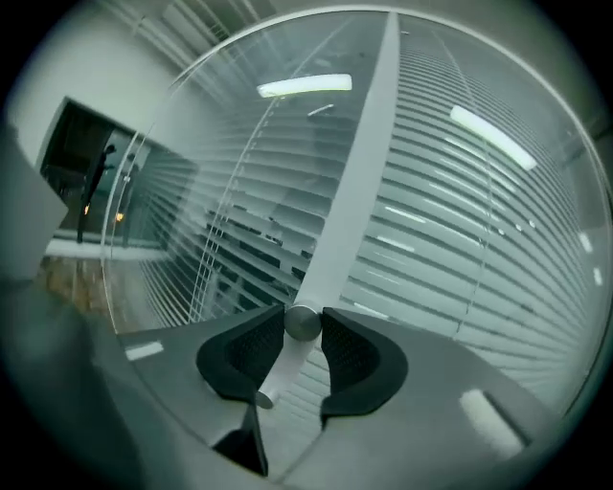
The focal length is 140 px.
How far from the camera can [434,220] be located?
115 mm

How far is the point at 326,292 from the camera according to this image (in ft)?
0.405

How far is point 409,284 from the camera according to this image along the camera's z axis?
11.6cm

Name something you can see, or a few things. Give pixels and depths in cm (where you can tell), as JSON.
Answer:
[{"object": "white frame post", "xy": [354, 173]}, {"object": "small silver knob", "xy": [304, 326], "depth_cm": 10.9}]

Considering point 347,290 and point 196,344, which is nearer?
point 196,344

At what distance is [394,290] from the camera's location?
0.119 metres

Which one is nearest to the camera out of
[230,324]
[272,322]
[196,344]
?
[196,344]

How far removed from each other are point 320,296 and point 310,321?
0.027 metres

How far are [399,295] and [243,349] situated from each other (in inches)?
5.23

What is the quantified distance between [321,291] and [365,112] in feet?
0.684

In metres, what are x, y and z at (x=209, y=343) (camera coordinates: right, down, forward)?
(-0.044, 0.046, 0.050)

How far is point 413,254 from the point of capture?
0.387ft

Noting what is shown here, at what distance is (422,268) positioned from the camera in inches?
4.52

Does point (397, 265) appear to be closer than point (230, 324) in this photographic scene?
No

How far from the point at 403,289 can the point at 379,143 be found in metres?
0.147

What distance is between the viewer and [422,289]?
113 millimetres

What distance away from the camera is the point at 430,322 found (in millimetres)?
104

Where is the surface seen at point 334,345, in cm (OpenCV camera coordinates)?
(2.0, 7.5, 8.9)
